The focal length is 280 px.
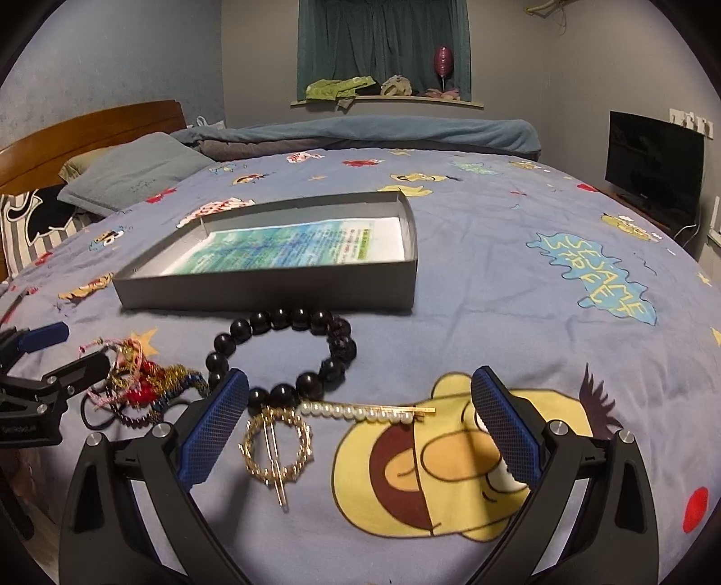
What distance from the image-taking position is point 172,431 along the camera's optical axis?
0.061 m

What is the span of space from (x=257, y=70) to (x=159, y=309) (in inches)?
101.18

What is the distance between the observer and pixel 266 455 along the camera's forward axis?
4.46 inches

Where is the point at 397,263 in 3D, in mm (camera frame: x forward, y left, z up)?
(163, -24, 19)

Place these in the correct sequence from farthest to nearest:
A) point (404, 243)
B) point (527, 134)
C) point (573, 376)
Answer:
point (527, 134)
point (404, 243)
point (573, 376)

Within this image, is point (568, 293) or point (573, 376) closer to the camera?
point (573, 376)

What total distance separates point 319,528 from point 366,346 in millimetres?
103

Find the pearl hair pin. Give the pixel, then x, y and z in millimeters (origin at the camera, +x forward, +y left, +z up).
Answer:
(361, 412), at (127, -2, -57)

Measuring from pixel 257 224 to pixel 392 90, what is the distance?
2312 millimetres

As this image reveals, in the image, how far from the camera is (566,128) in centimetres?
139.9

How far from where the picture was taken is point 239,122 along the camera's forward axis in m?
2.004

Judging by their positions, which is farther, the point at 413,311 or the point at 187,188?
the point at 187,188

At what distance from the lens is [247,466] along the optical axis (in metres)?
0.109

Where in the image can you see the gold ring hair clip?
(277, 443)

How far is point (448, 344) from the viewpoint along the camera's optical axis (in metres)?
0.149

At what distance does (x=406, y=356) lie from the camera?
14.9cm

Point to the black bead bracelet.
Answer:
(289, 356)

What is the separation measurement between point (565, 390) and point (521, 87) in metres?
2.655

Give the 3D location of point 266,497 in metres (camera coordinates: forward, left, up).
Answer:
(0.098, 0.042, -0.094)

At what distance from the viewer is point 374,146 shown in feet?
3.556
